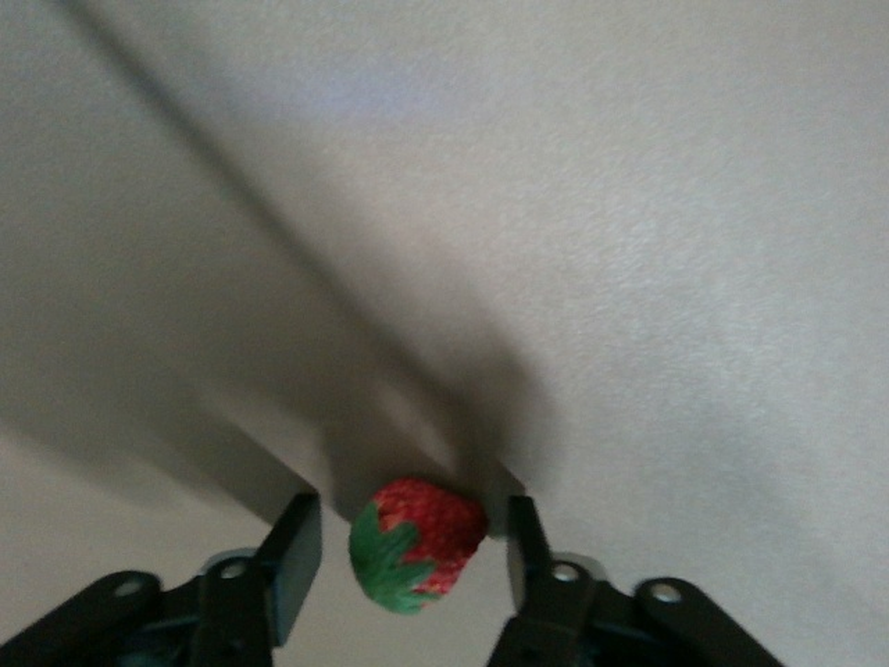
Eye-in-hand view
true width of the small red strawberry - 0.029 m.
depth of the small red strawberry - 0.131 m.
